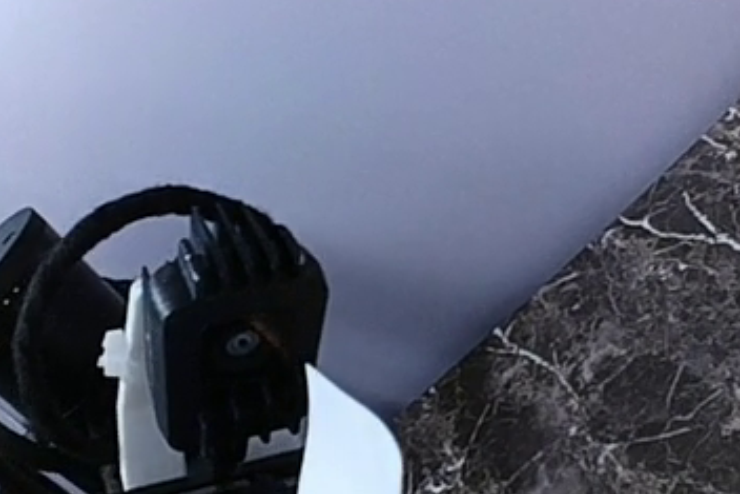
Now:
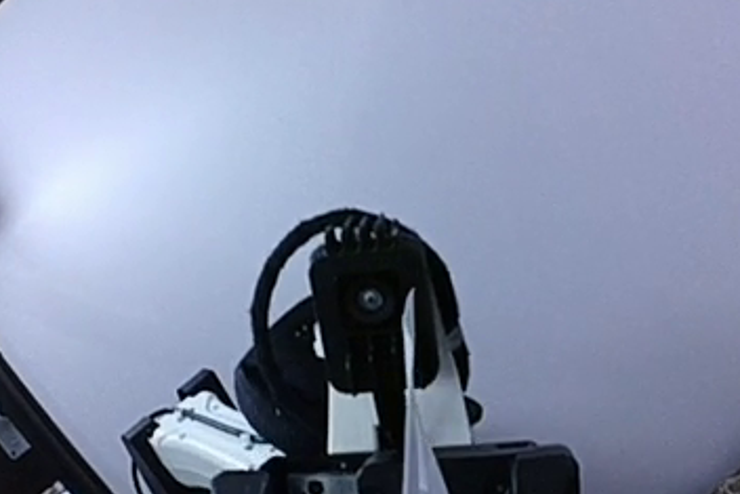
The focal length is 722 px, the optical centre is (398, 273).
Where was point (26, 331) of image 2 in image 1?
out of view
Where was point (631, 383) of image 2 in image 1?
[430, 184]
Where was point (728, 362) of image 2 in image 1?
[539, 159]
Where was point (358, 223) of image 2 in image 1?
moved
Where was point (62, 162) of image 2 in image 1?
out of view
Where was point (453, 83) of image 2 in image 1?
out of view
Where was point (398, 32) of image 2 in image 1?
out of view
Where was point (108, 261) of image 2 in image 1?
out of view
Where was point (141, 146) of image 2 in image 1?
out of view
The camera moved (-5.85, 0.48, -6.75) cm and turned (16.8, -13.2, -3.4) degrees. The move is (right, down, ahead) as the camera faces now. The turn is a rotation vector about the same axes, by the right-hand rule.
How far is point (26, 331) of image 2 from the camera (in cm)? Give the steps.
Match in image 1: out of view, so can't triangulate
Depth ≈ 73.8 cm
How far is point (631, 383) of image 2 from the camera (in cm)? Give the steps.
Match in image 1: (430, 184)
Lens distortion: too large to triangulate
Depth ≈ 71.5 cm
